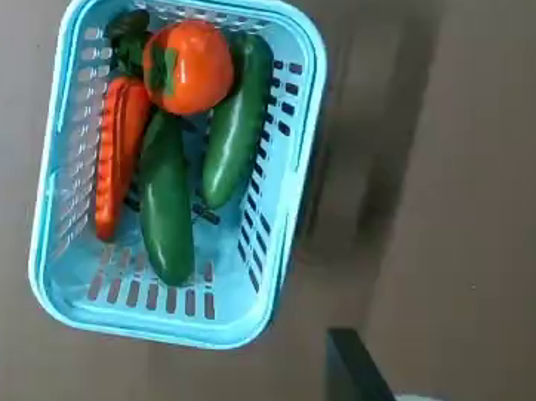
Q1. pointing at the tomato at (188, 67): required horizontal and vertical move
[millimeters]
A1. Right: 4 millimeters, up: 71 millimeters

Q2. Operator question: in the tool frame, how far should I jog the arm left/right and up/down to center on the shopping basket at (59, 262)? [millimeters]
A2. Left: 106 millimeters, down: 95 millimeters

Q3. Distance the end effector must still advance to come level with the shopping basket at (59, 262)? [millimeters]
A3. Around 325 millimeters

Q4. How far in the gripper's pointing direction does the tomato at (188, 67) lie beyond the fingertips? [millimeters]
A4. Around 342 millimeters

